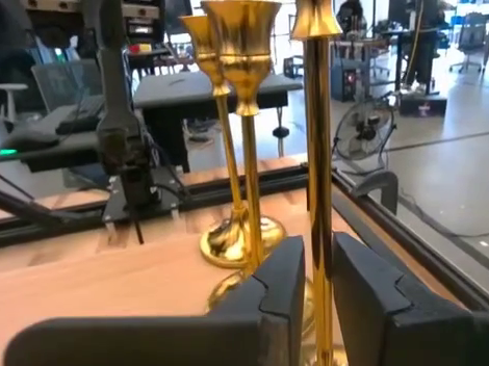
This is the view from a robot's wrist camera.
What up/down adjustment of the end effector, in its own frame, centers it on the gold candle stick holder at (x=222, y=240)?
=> Down: 0.070 m
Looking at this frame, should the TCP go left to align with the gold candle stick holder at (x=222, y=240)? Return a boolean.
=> True
